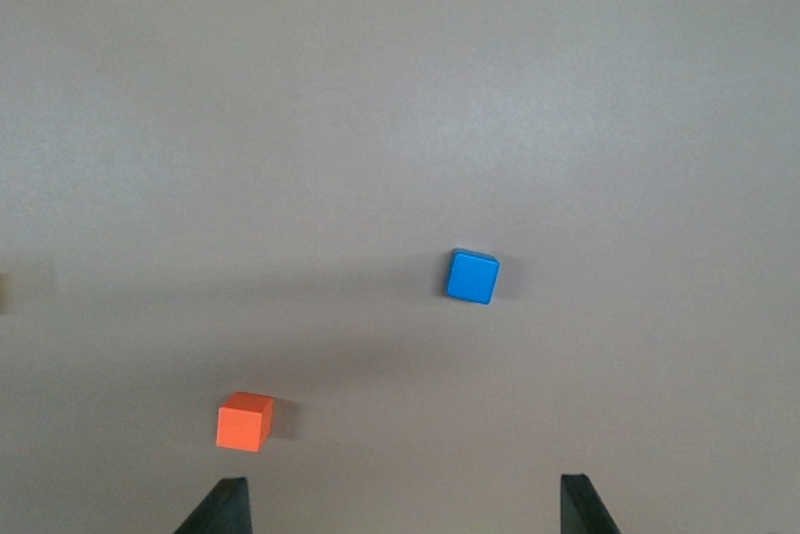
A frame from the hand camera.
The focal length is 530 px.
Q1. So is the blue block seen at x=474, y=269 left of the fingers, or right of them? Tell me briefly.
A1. Right, as far as I can tell.

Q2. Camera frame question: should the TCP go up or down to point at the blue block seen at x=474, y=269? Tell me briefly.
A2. Needs to go up.

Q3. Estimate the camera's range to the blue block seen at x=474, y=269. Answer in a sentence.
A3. That's 57.9 cm.

